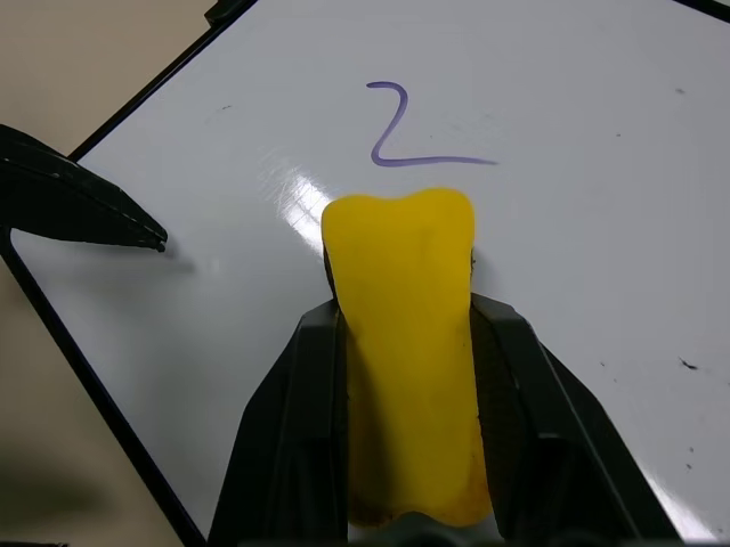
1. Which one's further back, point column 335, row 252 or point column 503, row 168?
point column 503, row 168
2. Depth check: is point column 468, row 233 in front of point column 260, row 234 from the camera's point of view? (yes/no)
yes
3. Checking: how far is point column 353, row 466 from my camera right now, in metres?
0.089
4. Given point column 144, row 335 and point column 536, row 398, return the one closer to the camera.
point column 536, row 398
